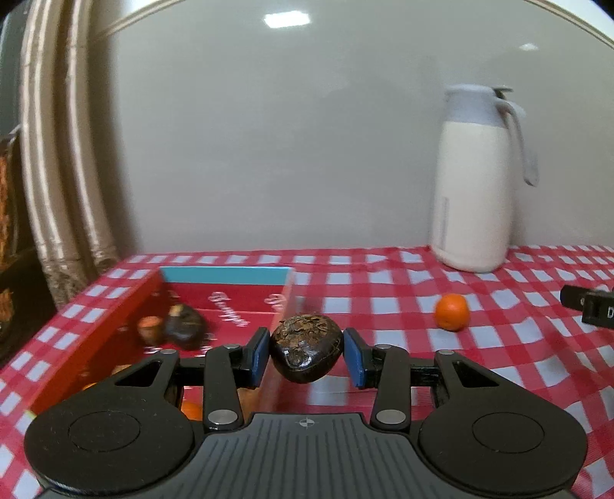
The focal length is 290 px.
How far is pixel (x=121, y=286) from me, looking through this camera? ~402 millimetres.
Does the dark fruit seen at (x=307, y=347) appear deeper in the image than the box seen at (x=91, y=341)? No.
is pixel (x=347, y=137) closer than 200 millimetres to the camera No.
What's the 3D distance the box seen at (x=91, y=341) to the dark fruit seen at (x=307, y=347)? ~207 millimetres.
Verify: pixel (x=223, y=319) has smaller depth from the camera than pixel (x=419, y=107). Yes.
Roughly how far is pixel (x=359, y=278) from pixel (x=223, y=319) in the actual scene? ~184 millimetres.
